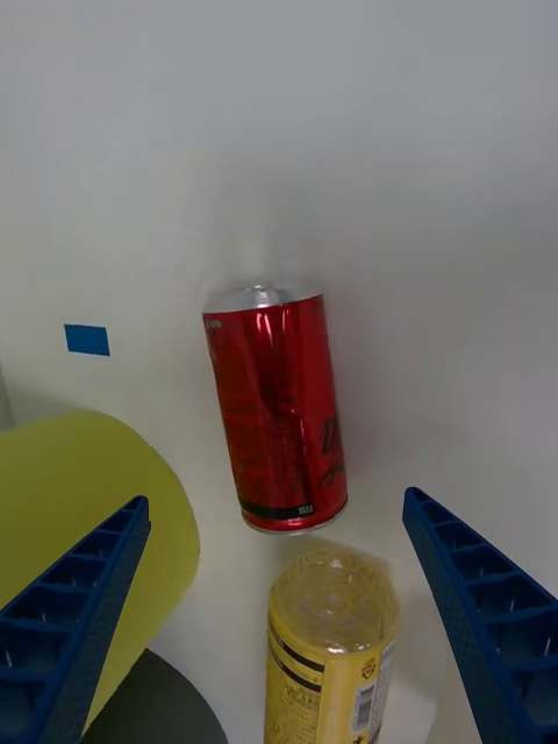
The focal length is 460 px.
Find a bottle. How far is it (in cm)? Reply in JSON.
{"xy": [326, 651], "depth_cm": 19.3}
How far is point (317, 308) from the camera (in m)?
0.188
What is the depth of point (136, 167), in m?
0.238
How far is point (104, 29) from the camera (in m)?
0.223
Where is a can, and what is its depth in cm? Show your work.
Position in the image: (277, 410)
Edges: (223, 417), (335, 399)
Span in the image = √((335 - 223)² + (417 - 399)²) = 113 px
Physical span ≈ 4.9 cm
Depth = focal length · physical span / span in the image = 460 · 4.9 / 113 = 19.9 cm
